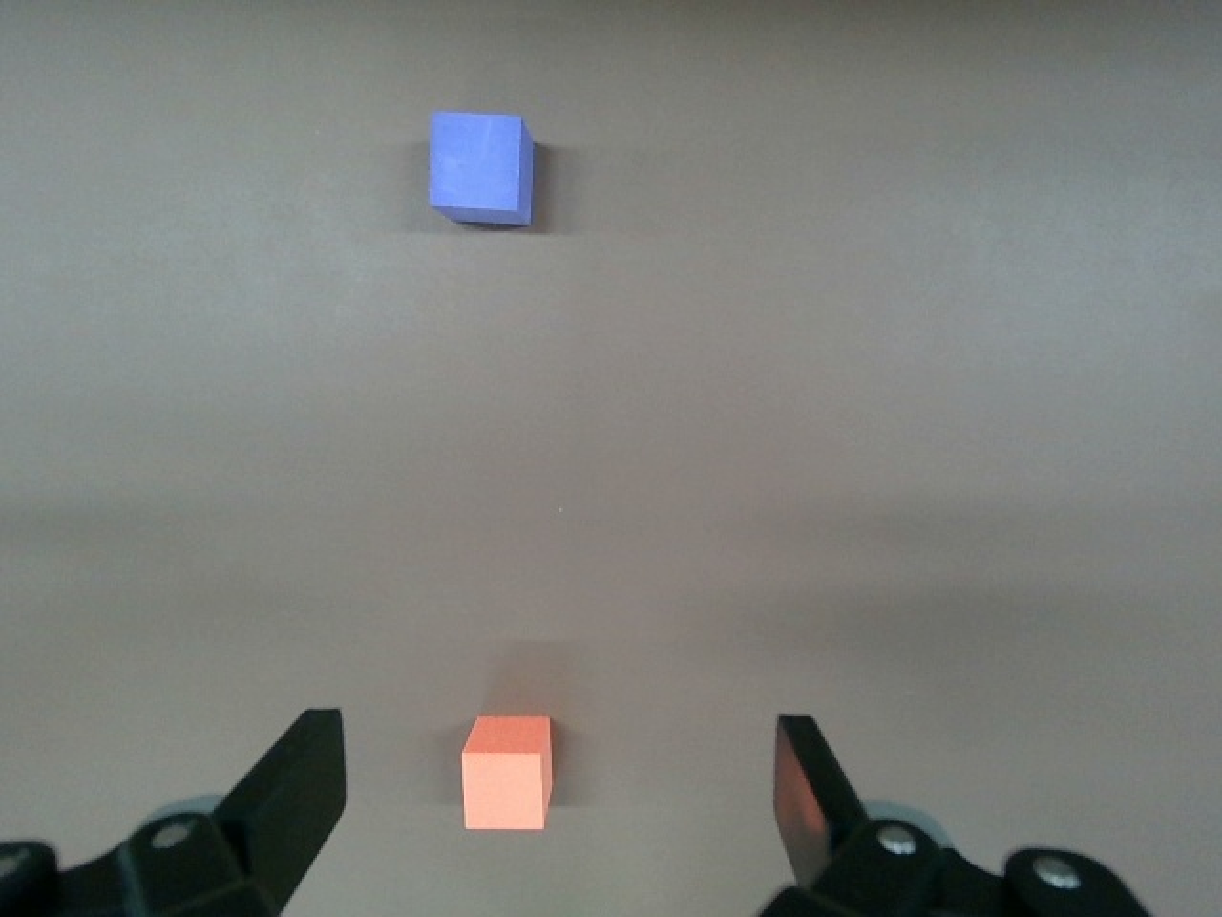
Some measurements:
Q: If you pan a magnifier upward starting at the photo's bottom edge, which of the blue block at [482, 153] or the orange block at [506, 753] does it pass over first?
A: the orange block
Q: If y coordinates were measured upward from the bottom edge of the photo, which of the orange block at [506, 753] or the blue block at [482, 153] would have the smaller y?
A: the orange block
